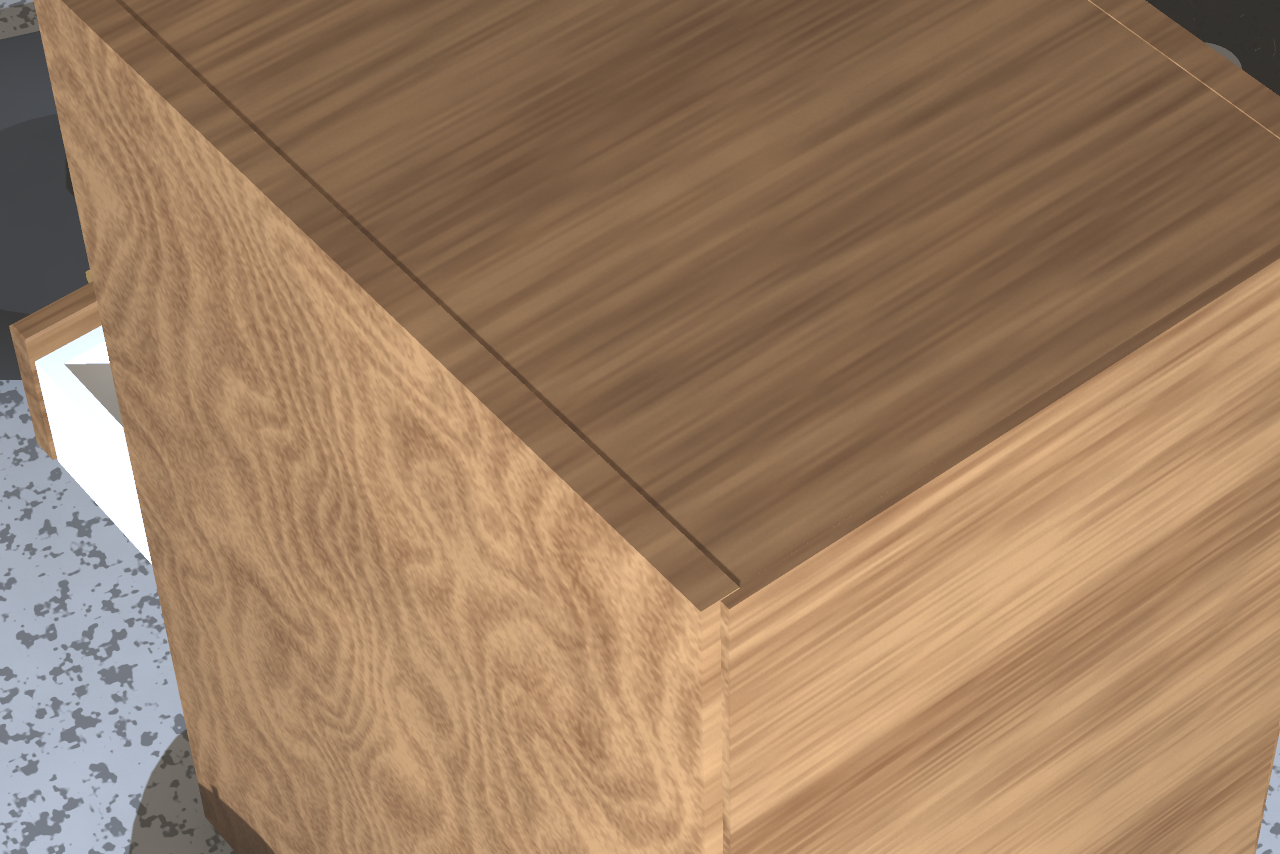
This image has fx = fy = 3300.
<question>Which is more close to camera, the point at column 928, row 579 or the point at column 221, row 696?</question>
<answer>the point at column 928, row 579</answer>
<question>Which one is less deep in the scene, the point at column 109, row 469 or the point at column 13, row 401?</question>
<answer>the point at column 109, row 469</answer>
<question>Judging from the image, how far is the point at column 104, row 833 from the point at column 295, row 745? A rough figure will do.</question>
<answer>~0.2 meters</answer>
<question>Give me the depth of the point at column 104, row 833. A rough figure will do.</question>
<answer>~1.3 meters</answer>
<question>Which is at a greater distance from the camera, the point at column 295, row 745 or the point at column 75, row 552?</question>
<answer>the point at column 75, row 552</answer>
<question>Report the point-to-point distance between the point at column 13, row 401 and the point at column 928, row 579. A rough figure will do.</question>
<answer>~0.7 meters</answer>
